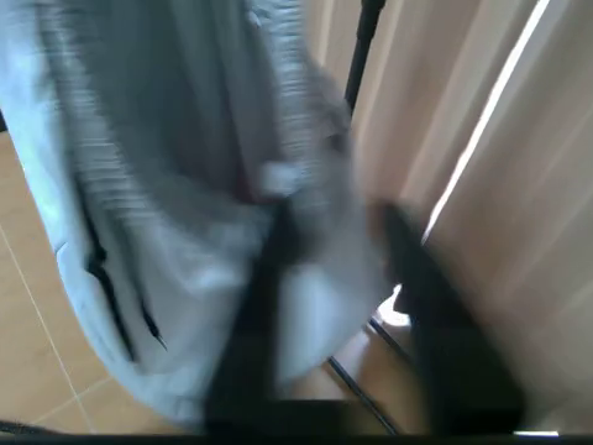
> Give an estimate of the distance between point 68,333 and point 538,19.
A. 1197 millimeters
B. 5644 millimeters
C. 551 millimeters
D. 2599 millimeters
A
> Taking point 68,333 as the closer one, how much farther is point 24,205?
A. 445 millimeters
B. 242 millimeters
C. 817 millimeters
B
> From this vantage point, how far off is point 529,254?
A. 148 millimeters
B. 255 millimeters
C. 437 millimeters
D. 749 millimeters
D
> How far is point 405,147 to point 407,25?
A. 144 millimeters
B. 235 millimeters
B
